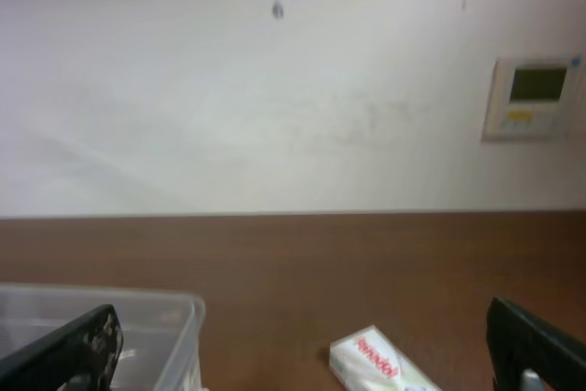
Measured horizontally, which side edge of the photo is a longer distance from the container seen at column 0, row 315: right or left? Right.
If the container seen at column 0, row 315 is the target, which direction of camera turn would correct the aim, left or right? Left.
